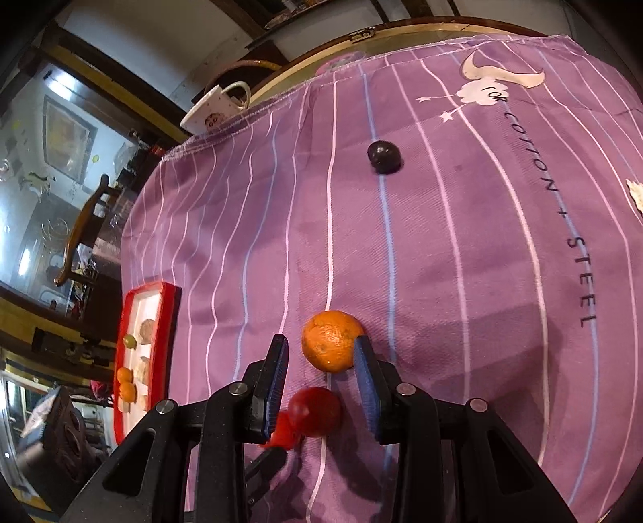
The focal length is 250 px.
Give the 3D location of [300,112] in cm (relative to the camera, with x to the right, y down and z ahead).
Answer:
(-2.1, -20.1, 25.2)

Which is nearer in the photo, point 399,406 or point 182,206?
point 399,406

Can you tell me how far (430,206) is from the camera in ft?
0.489

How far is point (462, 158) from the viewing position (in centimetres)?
14.2

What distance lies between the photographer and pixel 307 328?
0.458ft

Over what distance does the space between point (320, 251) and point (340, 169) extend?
7.7 cm

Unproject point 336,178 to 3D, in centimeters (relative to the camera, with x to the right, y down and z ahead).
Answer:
(1.5, -8.2, 19.3)

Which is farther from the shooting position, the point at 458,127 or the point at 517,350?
the point at 458,127

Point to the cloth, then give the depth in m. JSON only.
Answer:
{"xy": [462, 250], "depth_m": 0.128}

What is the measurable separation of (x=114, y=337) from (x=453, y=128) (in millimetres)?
1550

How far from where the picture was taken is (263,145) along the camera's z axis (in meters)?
0.285

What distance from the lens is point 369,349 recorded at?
4.18 inches

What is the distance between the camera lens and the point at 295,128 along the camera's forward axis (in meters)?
0.250

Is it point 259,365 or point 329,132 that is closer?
point 259,365

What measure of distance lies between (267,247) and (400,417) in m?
0.176

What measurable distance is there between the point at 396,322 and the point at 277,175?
0.200 meters

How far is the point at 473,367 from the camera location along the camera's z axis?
4.09 inches

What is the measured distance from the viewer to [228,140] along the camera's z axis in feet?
1.209
